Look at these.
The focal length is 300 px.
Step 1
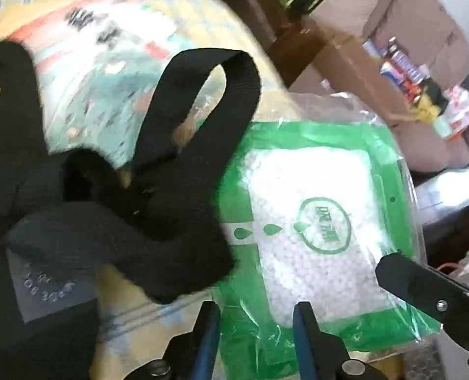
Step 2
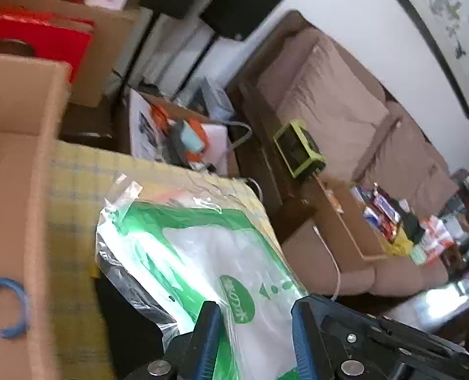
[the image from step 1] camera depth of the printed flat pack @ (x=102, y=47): 0.188 metres.
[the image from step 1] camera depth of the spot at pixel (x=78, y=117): 0.155 metres.
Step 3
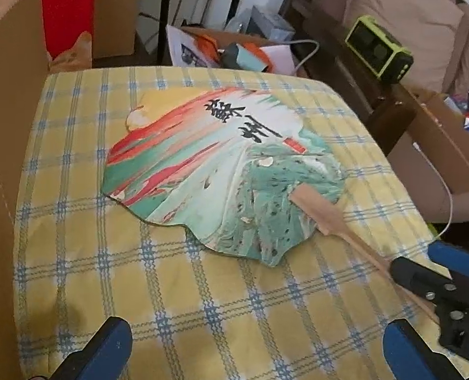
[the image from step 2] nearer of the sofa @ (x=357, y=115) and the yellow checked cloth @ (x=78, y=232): The yellow checked cloth.
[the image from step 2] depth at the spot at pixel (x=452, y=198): 2.346 metres.
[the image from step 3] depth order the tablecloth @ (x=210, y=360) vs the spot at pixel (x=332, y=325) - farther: The spot at pixel (x=332, y=325).
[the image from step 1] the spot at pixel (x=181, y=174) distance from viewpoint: 0.137 metres.
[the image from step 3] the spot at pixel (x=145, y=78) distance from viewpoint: 0.300 metres.
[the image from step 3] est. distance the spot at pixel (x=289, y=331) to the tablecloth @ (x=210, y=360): 0.053 metres.
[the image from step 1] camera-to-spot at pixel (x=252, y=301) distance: 0.132 metres.
